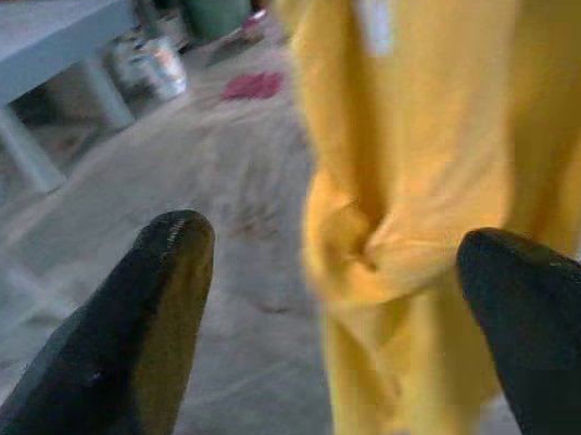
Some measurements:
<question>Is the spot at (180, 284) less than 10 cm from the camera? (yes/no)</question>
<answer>yes</answer>
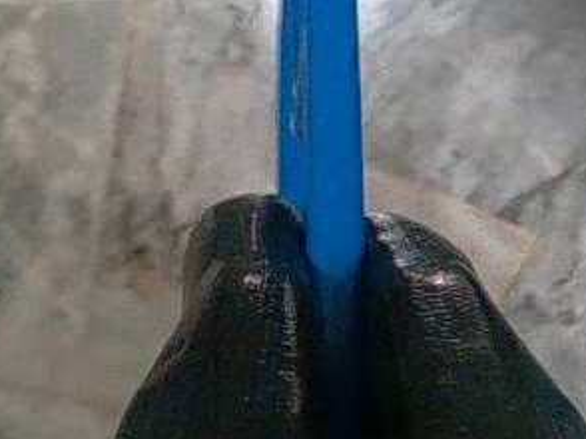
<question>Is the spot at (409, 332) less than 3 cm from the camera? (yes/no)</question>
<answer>no</answer>
